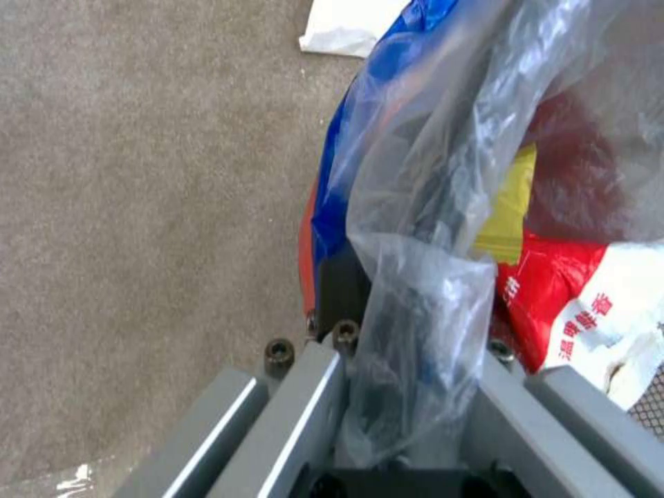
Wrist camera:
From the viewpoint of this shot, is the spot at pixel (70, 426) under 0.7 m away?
Yes.
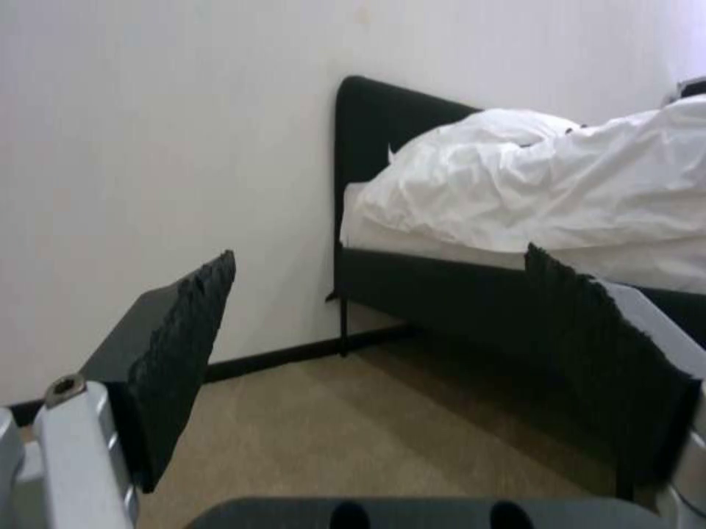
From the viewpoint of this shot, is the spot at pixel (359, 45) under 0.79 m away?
No.
